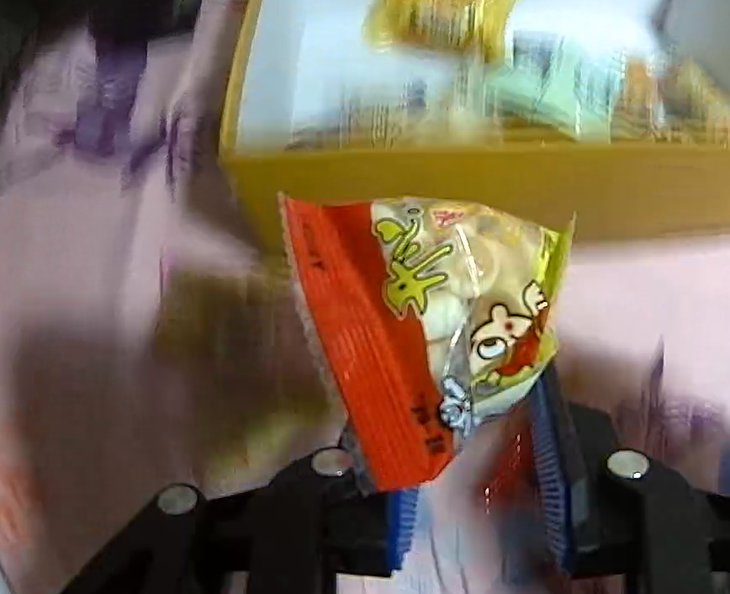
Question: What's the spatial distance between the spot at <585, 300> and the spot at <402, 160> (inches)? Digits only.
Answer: 5.8

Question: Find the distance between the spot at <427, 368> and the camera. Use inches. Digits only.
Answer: 3.5

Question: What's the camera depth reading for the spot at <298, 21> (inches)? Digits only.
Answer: 13.5

